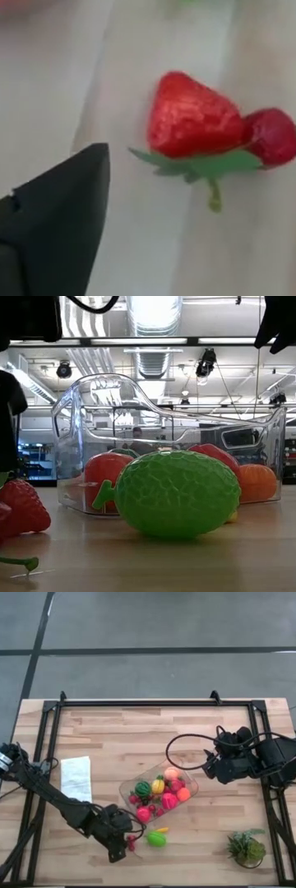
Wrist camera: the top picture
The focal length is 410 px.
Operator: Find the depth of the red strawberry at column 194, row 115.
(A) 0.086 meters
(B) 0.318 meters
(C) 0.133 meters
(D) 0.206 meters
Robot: C
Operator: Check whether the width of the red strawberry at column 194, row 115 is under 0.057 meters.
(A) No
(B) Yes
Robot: B
